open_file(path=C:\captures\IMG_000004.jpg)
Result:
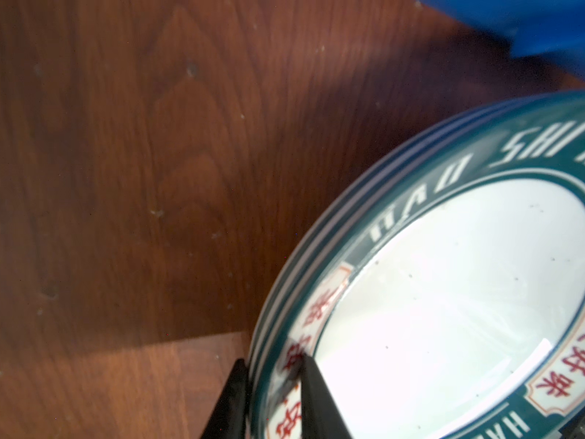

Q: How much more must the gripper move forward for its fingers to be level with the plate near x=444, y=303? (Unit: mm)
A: Approximately 22 millimeters
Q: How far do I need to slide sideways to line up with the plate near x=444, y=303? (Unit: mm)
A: Right: 77 millimeters
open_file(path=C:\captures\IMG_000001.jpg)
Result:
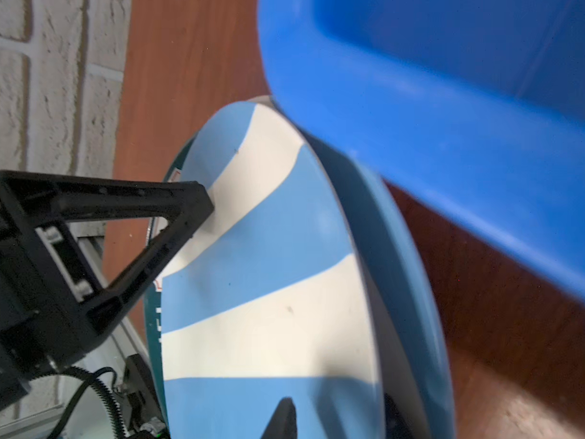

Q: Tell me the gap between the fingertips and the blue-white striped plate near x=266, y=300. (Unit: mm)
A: Approximately 48 millimeters
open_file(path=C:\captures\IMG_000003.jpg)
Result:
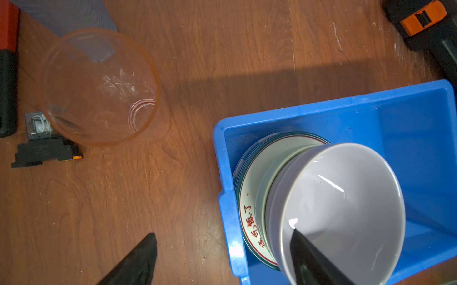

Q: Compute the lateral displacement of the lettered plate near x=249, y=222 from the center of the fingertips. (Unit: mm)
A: Right: 40 millimeters
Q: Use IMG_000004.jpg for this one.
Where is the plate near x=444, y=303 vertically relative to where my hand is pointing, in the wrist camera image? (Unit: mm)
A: Up: 10 millimeters
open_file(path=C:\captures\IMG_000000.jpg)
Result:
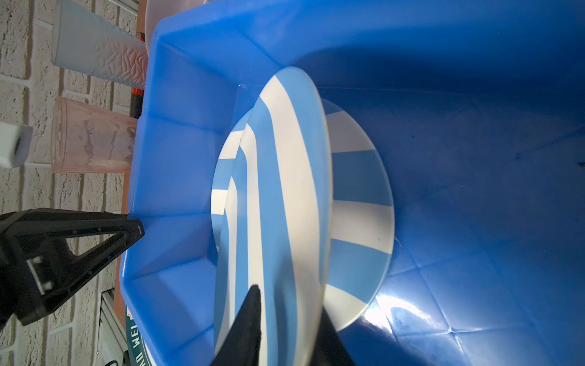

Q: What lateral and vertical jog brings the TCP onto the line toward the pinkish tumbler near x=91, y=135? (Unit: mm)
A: Left: 218 millimeters / up: 21 millimeters
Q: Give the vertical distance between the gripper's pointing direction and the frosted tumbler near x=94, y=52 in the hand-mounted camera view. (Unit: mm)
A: Up: 107 millimeters
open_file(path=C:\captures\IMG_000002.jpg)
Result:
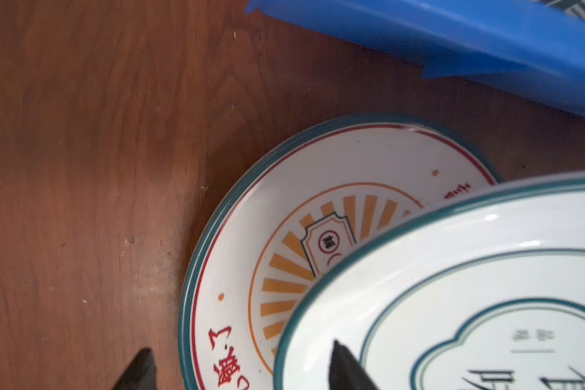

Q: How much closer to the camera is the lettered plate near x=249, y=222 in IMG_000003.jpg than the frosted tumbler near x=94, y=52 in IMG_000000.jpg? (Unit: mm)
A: 39 millimeters
